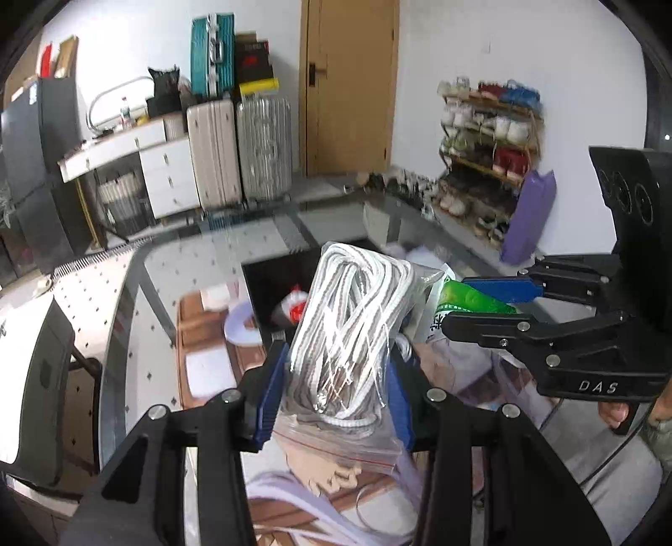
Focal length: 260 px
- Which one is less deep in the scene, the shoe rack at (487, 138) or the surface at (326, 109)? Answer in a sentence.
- Of the shoe rack at (487, 138) and the surface at (326, 109), the lower depth value goes to the shoe rack at (487, 138).
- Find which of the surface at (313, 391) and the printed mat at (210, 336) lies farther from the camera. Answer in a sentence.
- Measured from the camera, the farther of the surface at (313, 391) and the printed mat at (210, 336) is the printed mat at (210, 336).
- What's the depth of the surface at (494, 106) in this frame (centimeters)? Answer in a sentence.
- The surface at (494, 106) appears at a camera distance of 104.0 cm.
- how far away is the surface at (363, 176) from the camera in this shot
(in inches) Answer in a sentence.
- In camera coordinates, the surface at (363, 176) has a depth of 89.4 in.
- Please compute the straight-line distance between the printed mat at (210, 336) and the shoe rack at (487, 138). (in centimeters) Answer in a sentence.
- The printed mat at (210, 336) and the shoe rack at (487, 138) are 169.0 cm apart.
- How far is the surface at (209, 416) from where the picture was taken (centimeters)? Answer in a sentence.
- The distance between the lens and the surface at (209, 416) is 6.2 cm.
